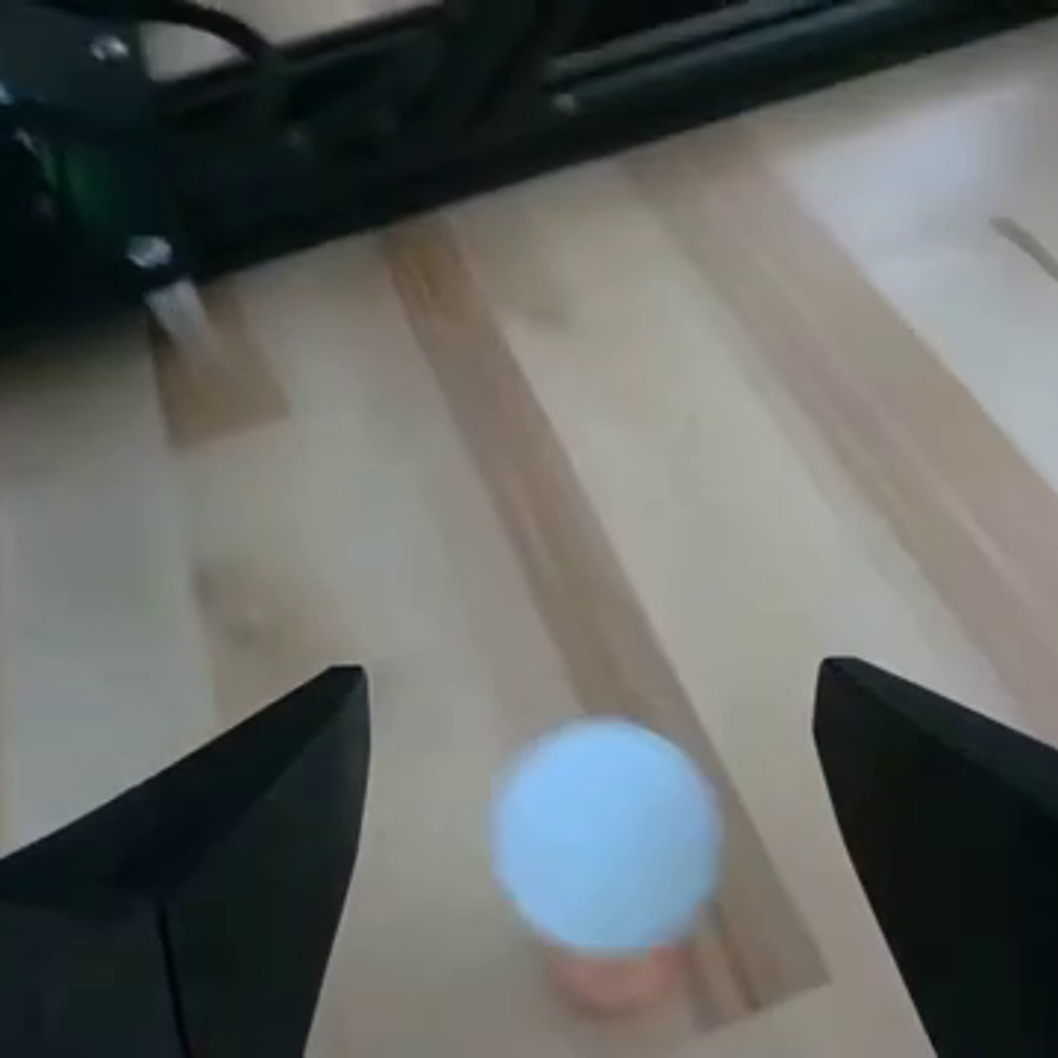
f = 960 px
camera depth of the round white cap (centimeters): 11
